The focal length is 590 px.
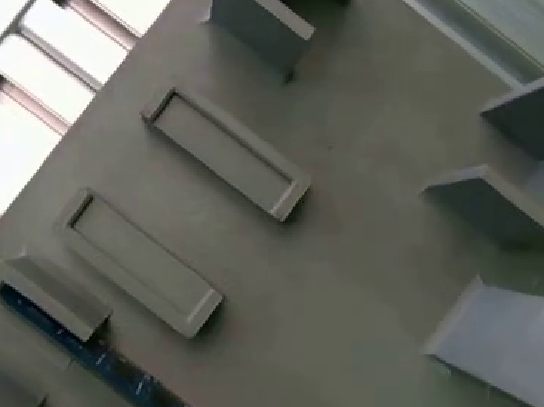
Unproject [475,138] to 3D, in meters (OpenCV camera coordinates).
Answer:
(0.069, -0.022, 0.210)

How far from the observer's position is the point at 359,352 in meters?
0.20

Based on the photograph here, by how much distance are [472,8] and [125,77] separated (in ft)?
0.41

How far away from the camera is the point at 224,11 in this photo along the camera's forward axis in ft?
0.60

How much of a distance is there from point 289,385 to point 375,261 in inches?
2.03

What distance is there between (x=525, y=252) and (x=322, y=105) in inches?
3.40

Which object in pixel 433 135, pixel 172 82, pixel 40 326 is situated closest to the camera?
pixel 40 326

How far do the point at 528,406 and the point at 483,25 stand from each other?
5.27 inches

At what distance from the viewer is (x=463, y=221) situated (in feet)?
0.68

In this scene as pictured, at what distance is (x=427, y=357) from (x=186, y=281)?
88 millimetres

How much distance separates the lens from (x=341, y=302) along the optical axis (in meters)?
0.20

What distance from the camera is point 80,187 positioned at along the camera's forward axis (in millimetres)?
192

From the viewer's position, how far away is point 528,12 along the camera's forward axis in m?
0.22

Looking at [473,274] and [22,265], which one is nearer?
[22,265]

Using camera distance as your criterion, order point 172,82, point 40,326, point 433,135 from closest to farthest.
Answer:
point 40,326, point 172,82, point 433,135

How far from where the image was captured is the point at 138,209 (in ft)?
0.64

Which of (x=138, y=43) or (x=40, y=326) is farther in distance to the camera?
(x=138, y=43)

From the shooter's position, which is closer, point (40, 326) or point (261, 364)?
point (40, 326)

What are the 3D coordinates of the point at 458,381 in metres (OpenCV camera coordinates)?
(0.064, 0.062, 0.208)

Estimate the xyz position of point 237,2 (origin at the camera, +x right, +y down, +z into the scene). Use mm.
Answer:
(-10, -58, 171)

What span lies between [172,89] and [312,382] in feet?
0.36

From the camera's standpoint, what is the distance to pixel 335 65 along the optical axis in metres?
0.20

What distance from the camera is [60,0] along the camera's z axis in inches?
8.01
